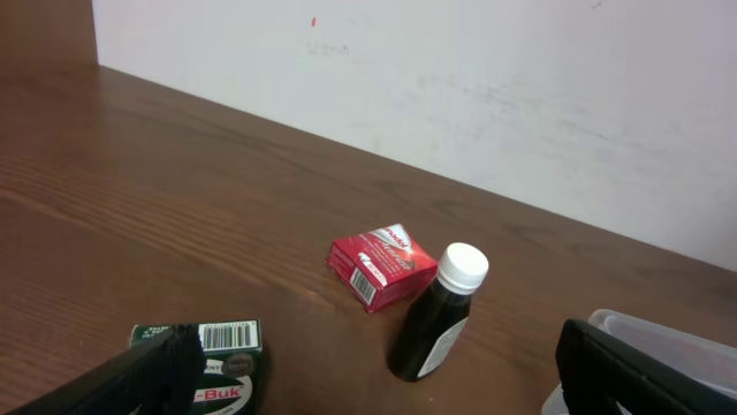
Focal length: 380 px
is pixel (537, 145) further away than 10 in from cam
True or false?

true

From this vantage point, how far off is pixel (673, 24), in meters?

0.477 m or so.

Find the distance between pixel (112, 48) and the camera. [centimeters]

65.1 cm from the camera.

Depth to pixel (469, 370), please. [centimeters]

Its depth is about 30.8 cm.

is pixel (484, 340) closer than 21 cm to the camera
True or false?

false

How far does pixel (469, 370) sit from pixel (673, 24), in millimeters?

Roughly 511 mm.

